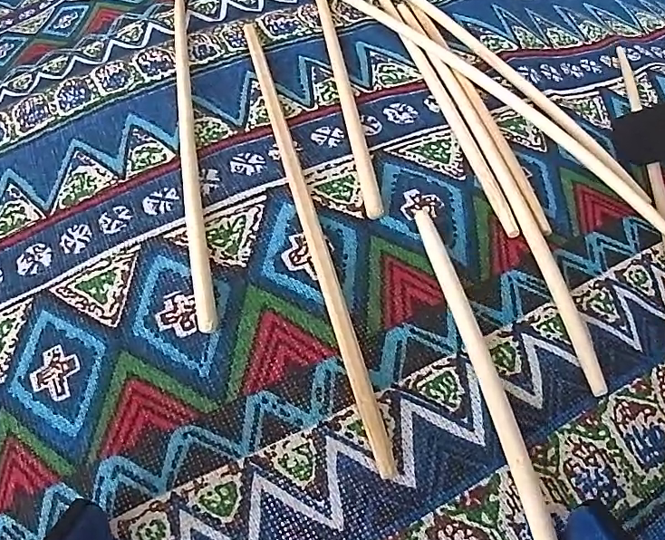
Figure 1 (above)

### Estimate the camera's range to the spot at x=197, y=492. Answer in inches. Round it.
4 in

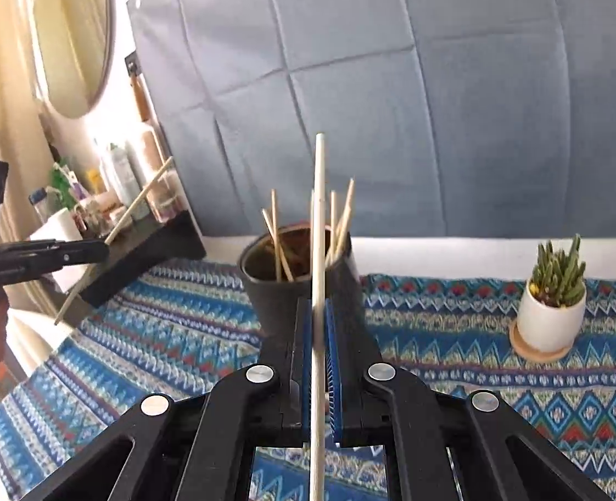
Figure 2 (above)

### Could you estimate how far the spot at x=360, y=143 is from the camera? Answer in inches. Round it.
20 in

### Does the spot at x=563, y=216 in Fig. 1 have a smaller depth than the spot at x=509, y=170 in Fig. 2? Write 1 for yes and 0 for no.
1

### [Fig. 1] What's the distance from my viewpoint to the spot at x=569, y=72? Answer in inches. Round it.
8 in

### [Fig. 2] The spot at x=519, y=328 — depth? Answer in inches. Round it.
12 in

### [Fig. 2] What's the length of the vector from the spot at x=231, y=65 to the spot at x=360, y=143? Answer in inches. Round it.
11 in

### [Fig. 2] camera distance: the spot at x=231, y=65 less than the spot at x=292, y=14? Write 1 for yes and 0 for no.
0

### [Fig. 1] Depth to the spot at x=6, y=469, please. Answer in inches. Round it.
4 in

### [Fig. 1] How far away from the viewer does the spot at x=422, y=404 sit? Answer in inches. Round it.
5 in

